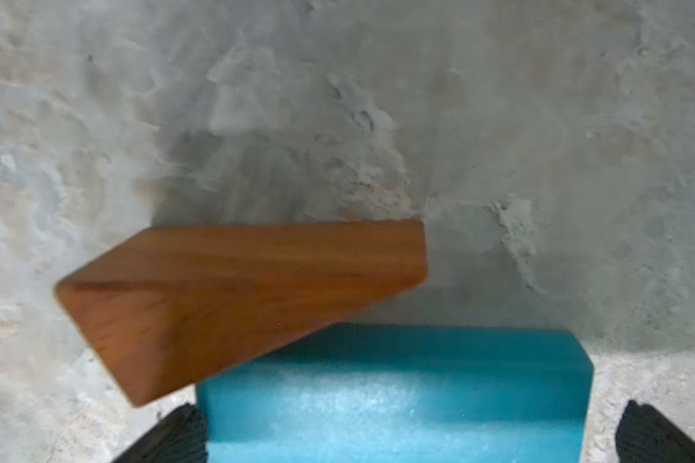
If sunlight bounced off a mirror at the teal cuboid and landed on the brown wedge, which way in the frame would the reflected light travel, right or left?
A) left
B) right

A) left

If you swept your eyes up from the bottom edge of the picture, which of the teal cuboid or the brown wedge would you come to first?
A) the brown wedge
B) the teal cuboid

B) the teal cuboid

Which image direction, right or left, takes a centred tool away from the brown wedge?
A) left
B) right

B) right

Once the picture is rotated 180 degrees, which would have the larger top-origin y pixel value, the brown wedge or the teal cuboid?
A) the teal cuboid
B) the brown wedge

B) the brown wedge

